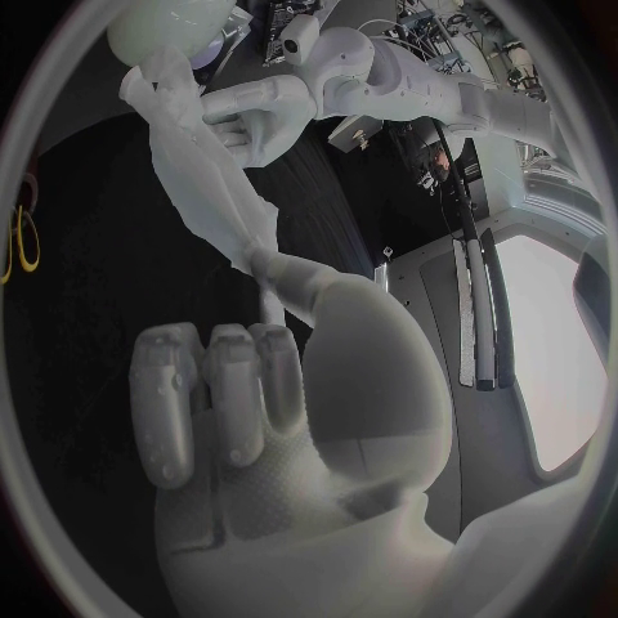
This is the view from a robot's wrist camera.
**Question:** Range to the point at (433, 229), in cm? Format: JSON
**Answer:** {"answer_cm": 212.9}

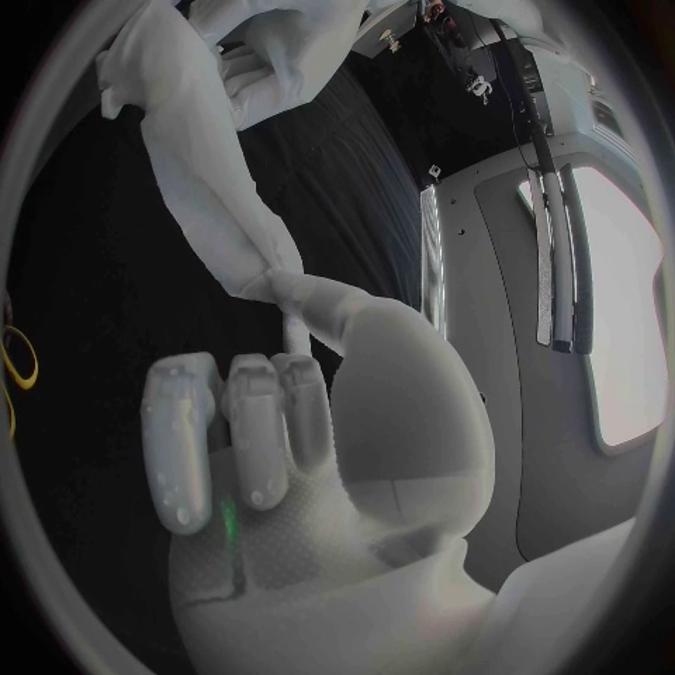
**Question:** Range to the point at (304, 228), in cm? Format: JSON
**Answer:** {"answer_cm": 74.0}

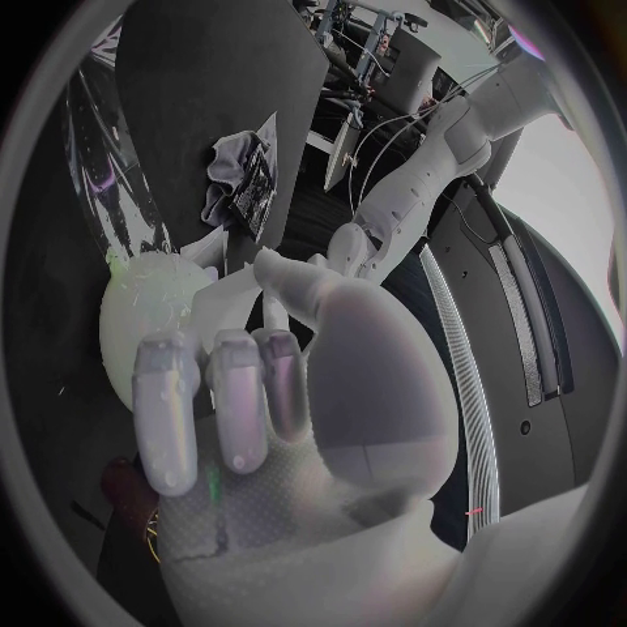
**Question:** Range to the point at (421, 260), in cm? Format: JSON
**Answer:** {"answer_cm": 250.1}

